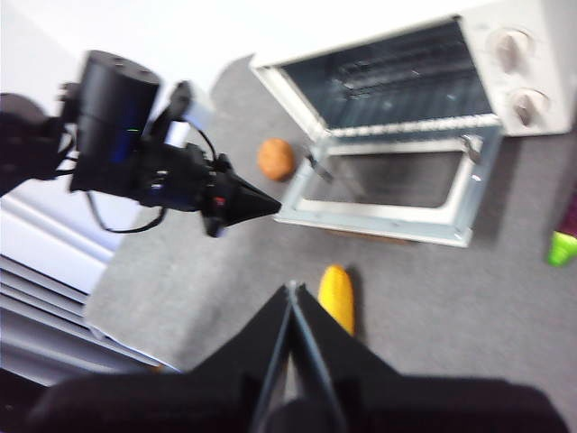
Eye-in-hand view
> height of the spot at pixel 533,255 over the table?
0 mm
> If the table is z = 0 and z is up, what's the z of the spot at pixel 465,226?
49 mm
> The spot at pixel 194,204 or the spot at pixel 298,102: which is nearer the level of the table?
the spot at pixel 298,102
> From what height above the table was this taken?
435 mm
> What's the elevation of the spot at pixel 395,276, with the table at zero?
0 mm
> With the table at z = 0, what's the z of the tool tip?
334 mm
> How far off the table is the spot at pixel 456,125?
47 mm
